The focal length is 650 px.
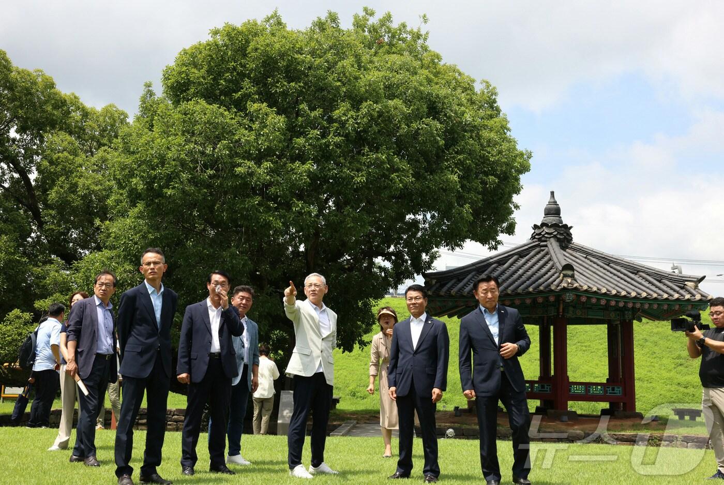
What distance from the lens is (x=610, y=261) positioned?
53.2ft

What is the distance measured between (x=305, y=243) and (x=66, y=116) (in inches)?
507

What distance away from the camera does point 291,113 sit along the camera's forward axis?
16.8m

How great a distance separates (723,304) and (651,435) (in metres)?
6.03

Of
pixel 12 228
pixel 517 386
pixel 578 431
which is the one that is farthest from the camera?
pixel 12 228

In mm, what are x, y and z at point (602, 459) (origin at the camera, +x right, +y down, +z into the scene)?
(3118, 2814, 8453)

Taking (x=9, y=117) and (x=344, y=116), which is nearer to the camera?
(x=344, y=116)

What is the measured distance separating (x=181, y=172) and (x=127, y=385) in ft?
33.6

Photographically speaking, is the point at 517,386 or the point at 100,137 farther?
the point at 100,137

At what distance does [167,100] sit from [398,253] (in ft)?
27.4

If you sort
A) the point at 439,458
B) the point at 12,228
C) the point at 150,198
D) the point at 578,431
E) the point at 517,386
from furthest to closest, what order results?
1. the point at 12,228
2. the point at 150,198
3. the point at 578,431
4. the point at 439,458
5. the point at 517,386

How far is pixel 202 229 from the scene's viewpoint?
56.4 ft

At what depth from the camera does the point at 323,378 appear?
675 cm

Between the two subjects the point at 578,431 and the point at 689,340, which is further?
the point at 578,431

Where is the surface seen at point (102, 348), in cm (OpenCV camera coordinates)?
(-287, 117, 723)

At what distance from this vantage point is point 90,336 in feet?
23.4

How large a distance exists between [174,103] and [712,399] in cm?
1527

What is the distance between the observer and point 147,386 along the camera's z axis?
5.92 meters

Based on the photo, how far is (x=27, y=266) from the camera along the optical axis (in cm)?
2180

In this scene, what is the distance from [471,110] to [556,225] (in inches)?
229

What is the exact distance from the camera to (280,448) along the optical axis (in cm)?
914

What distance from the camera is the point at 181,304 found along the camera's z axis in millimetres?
17203

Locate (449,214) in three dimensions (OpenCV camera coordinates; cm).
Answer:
(240, -78, 1795)
